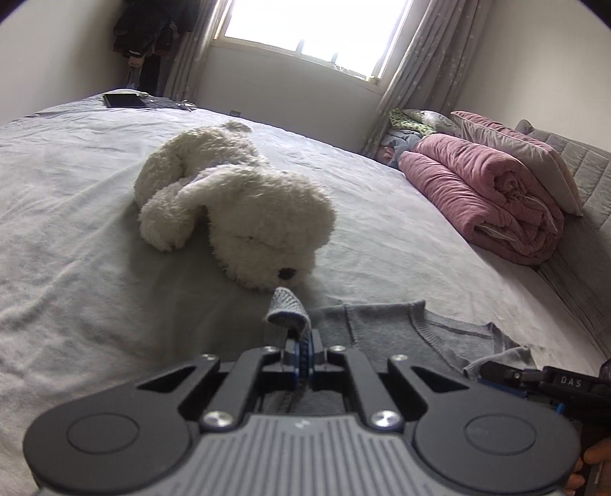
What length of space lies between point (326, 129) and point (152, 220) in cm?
204.0

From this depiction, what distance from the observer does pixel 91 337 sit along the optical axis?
162 mm

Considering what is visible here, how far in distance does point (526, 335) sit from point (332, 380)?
20.15 inches

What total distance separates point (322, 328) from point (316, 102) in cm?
207.9

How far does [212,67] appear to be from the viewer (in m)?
1.622

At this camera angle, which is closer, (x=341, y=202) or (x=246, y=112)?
(x=341, y=202)

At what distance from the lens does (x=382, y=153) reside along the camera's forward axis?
5.959 feet

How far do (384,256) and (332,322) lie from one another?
0.207m

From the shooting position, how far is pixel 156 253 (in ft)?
0.851

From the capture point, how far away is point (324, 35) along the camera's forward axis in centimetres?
170.3

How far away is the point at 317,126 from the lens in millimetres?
1975

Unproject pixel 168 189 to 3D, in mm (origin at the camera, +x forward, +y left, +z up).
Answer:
(276, 143, 85)

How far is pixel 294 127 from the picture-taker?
1975mm

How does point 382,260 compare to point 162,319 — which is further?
point 382,260

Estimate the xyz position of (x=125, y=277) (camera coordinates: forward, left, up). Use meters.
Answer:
(0.220, 0.157, -0.008)

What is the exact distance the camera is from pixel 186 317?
216mm

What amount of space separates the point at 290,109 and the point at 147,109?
4.457ft

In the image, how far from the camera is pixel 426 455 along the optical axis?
0.047 meters

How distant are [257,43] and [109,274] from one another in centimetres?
215.1

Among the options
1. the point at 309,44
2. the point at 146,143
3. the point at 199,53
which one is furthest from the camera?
the point at 309,44

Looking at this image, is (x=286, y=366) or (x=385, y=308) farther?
(x=385, y=308)

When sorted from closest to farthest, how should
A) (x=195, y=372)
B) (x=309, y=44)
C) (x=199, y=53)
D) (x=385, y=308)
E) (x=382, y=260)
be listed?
(x=195, y=372) < (x=385, y=308) < (x=382, y=260) < (x=199, y=53) < (x=309, y=44)

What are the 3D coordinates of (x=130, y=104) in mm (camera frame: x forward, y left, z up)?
(846, 684, 656)
